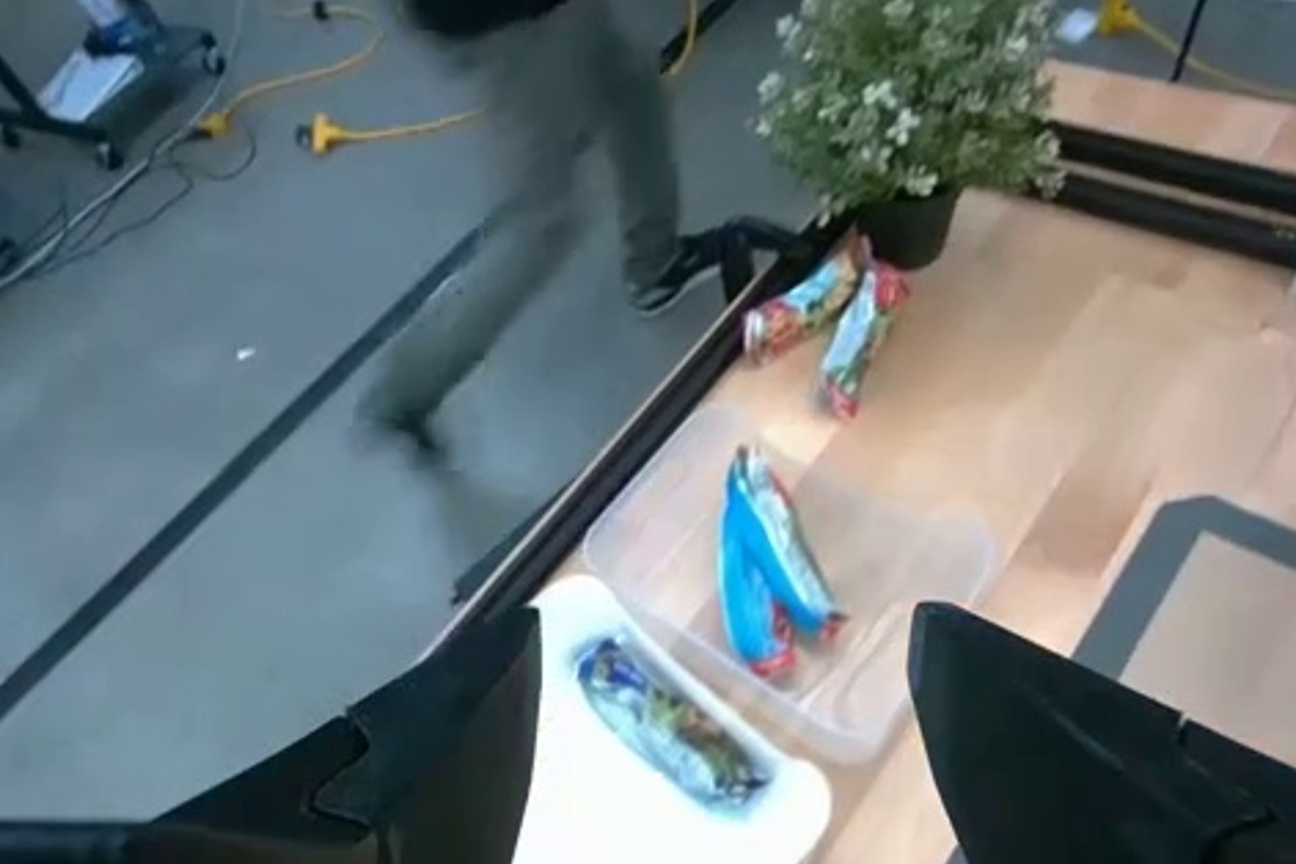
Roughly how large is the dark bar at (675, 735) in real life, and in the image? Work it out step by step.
Physical size ≈ 12.6 cm
Opposite edges: (582, 656), (749, 799)
Size in the image = √((749 - 582)² + (799 - 656)²) = 220 px
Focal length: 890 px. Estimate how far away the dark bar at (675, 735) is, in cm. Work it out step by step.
Distance from the camera = focal length · physical size / size in the image = 890 · 12.6 / 220 = 51.0 cm
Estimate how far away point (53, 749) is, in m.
1.647
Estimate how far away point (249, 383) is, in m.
2.112
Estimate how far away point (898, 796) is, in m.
0.484
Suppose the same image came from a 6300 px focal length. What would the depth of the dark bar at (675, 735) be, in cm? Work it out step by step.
Distance from the camera = focal length · physical size / size in the image = 6300 · 12.6 / 220 = 360.8 cm
